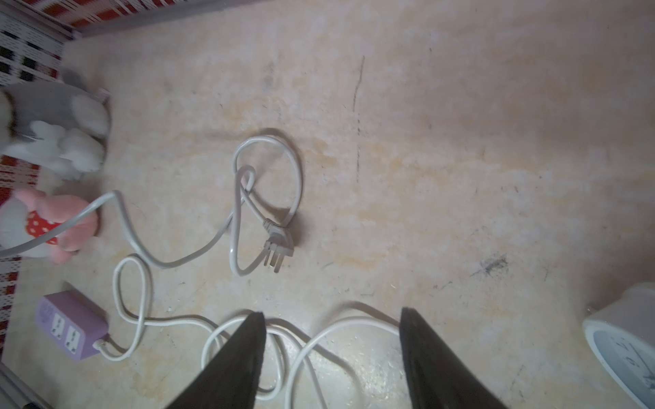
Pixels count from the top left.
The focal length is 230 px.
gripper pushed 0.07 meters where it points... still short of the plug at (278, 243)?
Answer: Yes
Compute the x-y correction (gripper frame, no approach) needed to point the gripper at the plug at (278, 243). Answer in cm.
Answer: Left by 6.3 centimeters, then down by 7.5 centimeters
